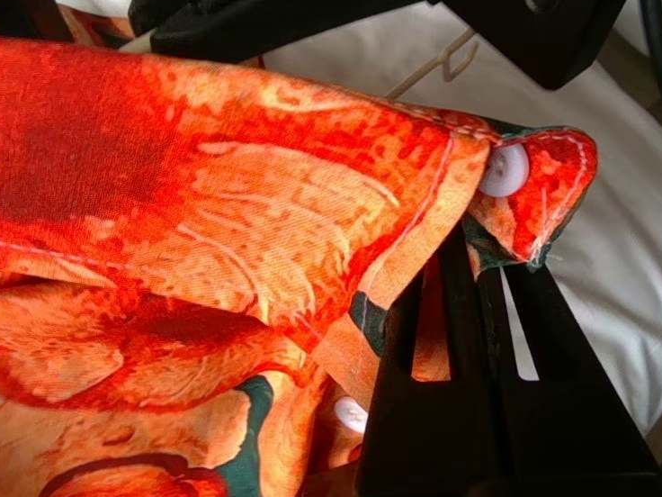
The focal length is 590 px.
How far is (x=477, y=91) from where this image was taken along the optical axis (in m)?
0.407

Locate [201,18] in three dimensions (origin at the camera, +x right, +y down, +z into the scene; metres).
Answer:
(-0.026, -0.048, 0.124)

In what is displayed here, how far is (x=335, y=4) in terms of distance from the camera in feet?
0.432

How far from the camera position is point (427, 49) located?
413mm

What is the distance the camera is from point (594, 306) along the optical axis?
0.367 meters

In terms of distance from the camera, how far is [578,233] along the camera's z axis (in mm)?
383

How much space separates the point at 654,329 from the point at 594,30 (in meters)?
0.317

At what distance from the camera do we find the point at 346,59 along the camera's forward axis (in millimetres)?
399

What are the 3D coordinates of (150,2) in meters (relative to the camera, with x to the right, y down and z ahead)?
(-0.038, -0.053, 0.128)

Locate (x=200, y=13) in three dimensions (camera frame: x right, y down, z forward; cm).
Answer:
(-2.7, -5.0, 12.6)

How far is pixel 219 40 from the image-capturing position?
12.4 cm

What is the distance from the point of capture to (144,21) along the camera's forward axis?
0.427ft

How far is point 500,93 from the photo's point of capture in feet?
1.346
